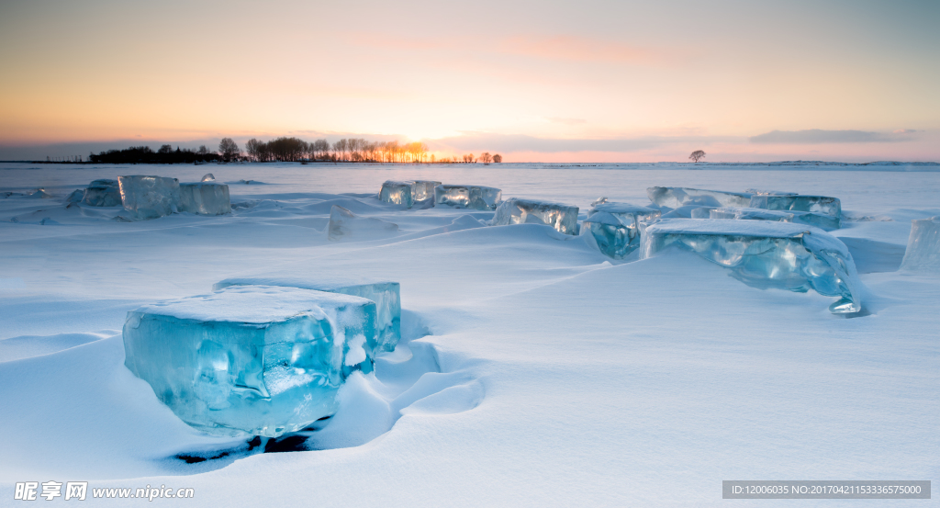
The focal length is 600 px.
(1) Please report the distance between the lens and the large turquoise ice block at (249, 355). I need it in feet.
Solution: approximately 6.5 ft
